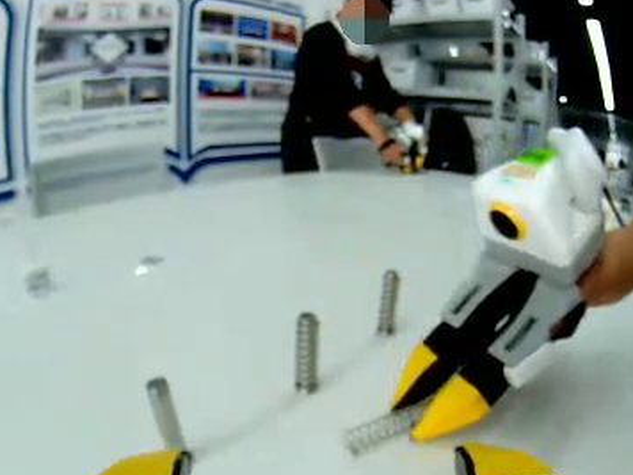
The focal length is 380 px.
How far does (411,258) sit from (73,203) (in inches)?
34.83

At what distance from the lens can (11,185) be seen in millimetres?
1494

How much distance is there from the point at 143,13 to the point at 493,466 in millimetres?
2426

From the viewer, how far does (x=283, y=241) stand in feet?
1.917

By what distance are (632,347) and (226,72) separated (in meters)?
2.510

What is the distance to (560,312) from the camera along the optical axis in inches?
7.09

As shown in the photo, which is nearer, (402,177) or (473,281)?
(473,281)

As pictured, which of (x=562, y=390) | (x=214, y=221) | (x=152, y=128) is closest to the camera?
(x=562, y=390)

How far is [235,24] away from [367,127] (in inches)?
56.64

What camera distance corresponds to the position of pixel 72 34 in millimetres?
1511

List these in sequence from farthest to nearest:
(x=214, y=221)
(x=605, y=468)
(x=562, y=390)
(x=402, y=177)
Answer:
(x=402, y=177) → (x=214, y=221) → (x=562, y=390) → (x=605, y=468)

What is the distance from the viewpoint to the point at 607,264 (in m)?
0.191

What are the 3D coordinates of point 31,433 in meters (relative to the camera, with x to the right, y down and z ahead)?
(-0.192, 0.124, 0.172)

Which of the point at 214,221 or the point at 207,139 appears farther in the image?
the point at 207,139

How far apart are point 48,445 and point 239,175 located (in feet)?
8.169

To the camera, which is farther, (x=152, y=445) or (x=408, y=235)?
(x=408, y=235)

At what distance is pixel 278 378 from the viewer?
260mm

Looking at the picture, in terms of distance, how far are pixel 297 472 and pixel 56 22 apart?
2.272m

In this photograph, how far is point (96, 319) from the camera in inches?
12.82

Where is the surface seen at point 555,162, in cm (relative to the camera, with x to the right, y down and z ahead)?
(13.2, -4.5, 17.7)

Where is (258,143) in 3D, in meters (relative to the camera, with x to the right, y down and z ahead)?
(-0.407, -0.675, 2.613)

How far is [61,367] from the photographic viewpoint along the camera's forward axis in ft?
0.806

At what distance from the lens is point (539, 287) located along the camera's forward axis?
0.660 feet
